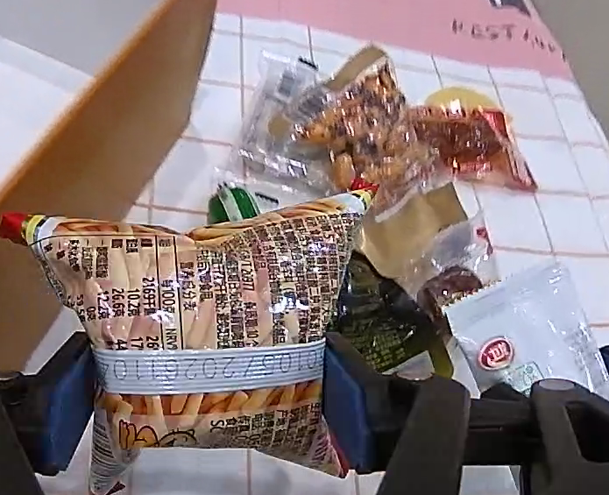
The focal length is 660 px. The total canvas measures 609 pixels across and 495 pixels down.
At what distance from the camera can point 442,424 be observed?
9.1cm

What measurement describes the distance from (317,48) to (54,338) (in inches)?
10.43

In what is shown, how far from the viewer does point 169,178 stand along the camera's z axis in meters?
0.33

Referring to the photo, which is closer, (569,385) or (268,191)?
(569,385)

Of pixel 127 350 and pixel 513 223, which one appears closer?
pixel 127 350

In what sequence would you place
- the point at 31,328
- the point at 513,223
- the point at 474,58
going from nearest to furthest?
the point at 31,328 → the point at 513,223 → the point at 474,58

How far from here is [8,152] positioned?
1.012 feet

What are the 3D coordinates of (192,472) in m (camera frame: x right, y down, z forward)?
(-0.043, 0.092, 0.253)

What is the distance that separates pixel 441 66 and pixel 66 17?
0.27 m

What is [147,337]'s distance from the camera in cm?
12.4

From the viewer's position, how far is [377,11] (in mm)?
475

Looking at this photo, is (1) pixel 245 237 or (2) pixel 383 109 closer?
(1) pixel 245 237

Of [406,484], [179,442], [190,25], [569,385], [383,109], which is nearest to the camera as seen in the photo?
[406,484]

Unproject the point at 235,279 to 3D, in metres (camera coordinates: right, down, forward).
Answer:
(-0.014, 0.007, 0.131)

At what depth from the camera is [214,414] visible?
12.8 cm

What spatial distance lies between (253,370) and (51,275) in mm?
46

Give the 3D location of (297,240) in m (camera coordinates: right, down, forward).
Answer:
(-0.001, -0.001, 0.139)

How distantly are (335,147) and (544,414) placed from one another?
9.85 inches

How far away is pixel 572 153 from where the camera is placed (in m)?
0.44

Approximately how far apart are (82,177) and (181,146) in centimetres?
12.8

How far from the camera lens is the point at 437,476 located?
0.08 metres

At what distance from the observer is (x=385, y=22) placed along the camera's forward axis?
0.47m

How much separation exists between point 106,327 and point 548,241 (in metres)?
0.33
